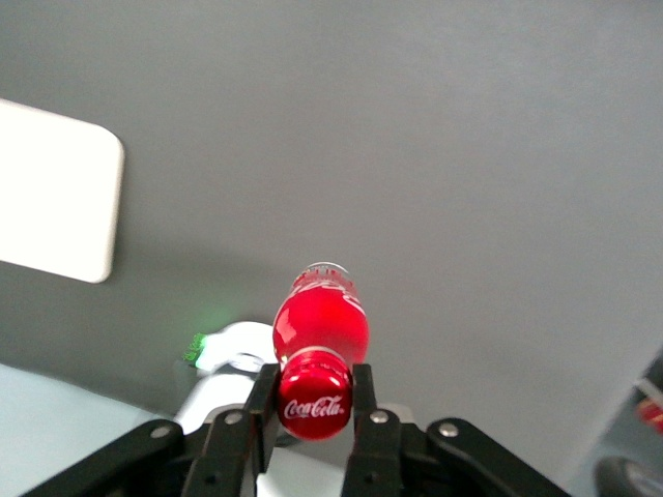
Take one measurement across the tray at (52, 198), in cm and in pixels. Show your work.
Real span ≈ 27.7 cm
Opposite edges: (46, 272), (64, 116)
Span in pixels = √((64 - 46)² + (272 - 116)²) = 157 px
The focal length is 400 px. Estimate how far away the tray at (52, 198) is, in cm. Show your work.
Depth = focal length · real span / span in pixels = 400 · 27.7 / 157 = 70.6 cm
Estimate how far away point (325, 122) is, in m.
0.62
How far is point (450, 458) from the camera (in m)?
0.09
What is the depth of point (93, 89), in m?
0.62
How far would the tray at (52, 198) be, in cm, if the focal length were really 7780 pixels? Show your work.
Depth = focal length · real span / span in pixels = 7780 · 27.7 / 157 = 1372.6 cm
